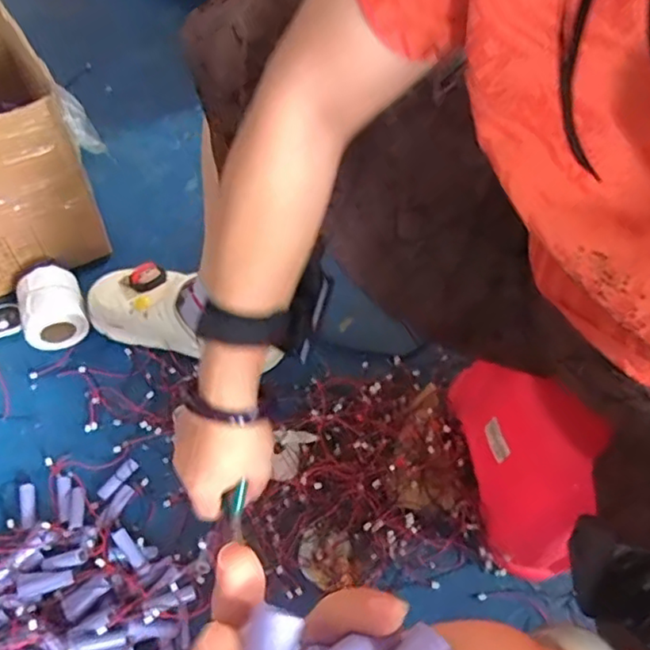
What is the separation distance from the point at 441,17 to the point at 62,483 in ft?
1.956

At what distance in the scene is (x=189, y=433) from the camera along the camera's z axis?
0.461m

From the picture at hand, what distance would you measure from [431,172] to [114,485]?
472 millimetres

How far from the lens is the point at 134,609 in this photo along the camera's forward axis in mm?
578

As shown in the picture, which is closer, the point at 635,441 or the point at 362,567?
the point at 635,441

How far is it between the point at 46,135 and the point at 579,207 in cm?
58.2

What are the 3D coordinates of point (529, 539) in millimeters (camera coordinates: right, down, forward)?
(200, 210, 605)

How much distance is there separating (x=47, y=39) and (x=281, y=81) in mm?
996

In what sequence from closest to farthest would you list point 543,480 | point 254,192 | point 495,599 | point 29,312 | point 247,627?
point 247,627 → point 254,192 → point 543,480 → point 495,599 → point 29,312

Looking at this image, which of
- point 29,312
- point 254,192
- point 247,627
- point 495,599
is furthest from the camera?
point 29,312

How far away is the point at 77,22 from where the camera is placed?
3.944 ft

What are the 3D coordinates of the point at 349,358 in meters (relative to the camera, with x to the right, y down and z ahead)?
(0.030, 0.042, 0.772)

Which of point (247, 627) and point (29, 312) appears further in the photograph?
point (29, 312)

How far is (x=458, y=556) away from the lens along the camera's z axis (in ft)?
2.131

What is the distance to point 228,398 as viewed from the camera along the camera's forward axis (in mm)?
433

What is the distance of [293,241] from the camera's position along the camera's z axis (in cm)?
41.4

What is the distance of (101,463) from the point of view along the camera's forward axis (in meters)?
0.687

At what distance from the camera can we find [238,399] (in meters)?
0.436

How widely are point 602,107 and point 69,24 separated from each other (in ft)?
3.986

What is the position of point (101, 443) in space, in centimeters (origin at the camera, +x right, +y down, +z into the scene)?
(-25.4, 13.4, 70.1)

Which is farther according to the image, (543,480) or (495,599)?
(495,599)

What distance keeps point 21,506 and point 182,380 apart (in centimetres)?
21.5

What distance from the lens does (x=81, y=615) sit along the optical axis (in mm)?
587
